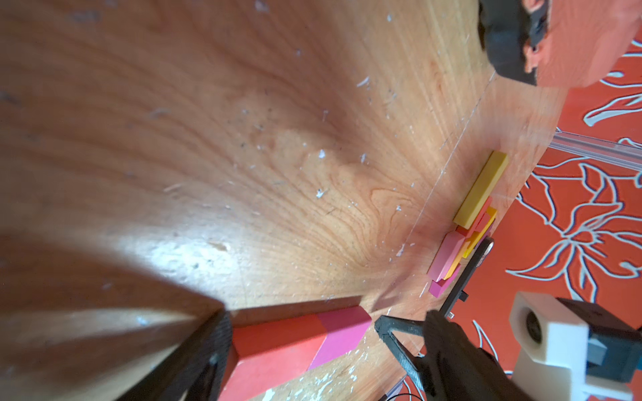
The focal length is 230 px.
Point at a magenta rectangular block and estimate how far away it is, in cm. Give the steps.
Position in the image: (453, 240)
Endpoints: (433, 280), (457, 232)
Size in the image = √((457 − 433)² + (280 − 232)²) = 54 px
Actual size ≈ 6.6 cm
Depth = focal length × actual size / size in the image = 230 × 6.6 / 54 = 28.1 cm
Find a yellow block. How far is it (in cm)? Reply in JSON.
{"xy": [498, 160], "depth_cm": 25.2}
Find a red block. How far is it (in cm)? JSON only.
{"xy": [277, 347], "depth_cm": 10.6}
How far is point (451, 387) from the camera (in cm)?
7.8
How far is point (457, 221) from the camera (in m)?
0.27
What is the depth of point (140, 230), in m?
0.06
